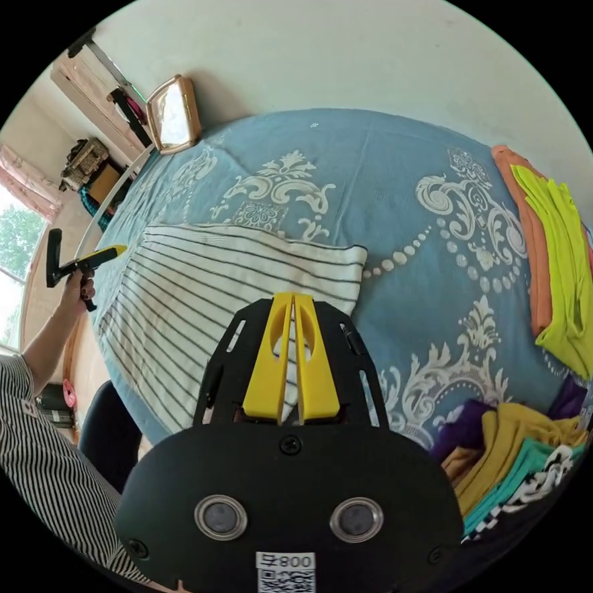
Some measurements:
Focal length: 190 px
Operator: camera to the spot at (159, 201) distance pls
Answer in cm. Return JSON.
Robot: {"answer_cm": 50}
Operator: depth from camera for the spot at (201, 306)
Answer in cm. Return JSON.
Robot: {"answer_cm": 28}
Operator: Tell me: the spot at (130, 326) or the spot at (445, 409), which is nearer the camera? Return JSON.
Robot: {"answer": "spot at (445, 409)"}
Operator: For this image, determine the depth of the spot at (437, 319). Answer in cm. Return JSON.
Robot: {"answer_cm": 19}
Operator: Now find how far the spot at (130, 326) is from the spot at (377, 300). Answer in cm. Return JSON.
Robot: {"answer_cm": 49}
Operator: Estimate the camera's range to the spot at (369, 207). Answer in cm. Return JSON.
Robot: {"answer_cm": 27}
